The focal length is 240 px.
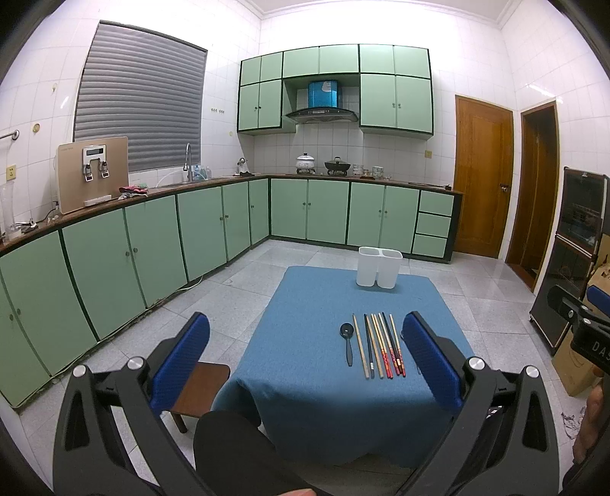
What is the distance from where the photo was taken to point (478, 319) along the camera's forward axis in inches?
52.35

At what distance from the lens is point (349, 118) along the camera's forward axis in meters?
2.450

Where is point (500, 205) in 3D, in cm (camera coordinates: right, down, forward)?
(254.5, -58.5, 224.0)

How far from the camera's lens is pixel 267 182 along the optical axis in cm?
261.9

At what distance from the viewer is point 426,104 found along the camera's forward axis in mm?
1856

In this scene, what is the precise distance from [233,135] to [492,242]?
371.4 cm

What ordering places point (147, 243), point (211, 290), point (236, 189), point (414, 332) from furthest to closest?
point (236, 189)
point (211, 290)
point (147, 243)
point (414, 332)

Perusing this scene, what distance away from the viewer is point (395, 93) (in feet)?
6.327

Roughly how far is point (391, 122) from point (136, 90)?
2.470m

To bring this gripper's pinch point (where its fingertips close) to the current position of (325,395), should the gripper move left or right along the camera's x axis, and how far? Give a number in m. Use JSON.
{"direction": "right", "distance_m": 0.038}

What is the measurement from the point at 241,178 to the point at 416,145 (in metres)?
2.081

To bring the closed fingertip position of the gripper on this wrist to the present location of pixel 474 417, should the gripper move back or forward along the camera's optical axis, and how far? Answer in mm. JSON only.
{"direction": "back", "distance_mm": 89}

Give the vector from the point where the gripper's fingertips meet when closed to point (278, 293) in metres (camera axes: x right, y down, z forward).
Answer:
(-0.092, 0.109, 0.627)

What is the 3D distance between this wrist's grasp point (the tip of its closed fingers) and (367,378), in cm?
40.5

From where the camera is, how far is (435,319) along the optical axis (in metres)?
0.611

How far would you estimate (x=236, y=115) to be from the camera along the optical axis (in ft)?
8.484

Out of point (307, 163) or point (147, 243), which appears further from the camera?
point (307, 163)

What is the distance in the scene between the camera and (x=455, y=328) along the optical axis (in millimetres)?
566

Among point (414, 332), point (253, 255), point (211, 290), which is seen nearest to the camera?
point (414, 332)

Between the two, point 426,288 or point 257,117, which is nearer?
point 426,288

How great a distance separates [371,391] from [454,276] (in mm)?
2062

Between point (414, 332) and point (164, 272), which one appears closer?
point (414, 332)

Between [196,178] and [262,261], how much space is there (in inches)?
44.28

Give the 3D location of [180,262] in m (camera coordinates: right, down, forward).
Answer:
(-0.939, 0.091, 1.567)

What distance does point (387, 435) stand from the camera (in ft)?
1.250

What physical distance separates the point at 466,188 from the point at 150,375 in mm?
3203

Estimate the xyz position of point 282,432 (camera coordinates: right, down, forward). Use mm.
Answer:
(-58, 434, 430)
